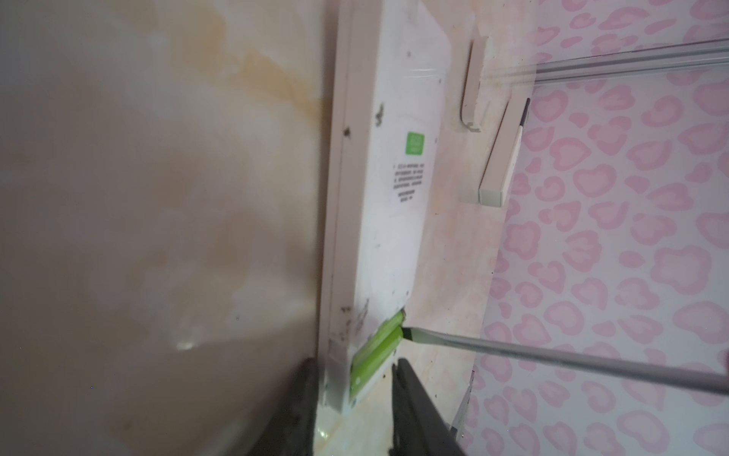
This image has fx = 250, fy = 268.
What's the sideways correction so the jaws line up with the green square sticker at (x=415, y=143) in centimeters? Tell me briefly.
Roughly 2.2 cm right for the green square sticker at (x=415, y=143).
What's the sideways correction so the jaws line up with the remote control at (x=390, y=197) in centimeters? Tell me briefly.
Roughly 1.2 cm right for the remote control at (x=390, y=197).
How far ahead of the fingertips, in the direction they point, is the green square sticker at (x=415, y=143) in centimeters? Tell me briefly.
About 2.8 cm, forward only.
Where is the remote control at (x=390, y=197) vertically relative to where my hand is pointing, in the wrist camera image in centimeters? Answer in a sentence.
Moving 5.9 cm up aligns it.
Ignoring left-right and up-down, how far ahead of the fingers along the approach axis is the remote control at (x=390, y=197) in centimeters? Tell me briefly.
1.6 cm ahead.
